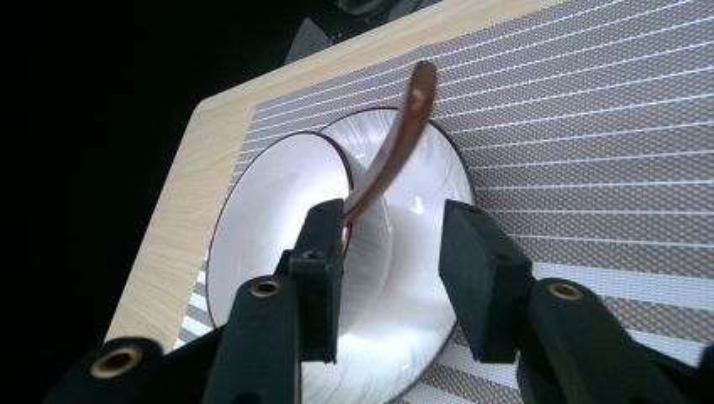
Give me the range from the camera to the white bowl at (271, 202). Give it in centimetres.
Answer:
23.0 cm
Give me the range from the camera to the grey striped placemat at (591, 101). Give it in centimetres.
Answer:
17.8 cm
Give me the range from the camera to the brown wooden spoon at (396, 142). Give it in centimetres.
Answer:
8.6 cm
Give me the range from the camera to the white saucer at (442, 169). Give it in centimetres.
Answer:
20.4 cm
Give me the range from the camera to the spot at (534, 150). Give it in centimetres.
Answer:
18.9 cm
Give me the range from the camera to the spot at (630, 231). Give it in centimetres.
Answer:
15.0 cm
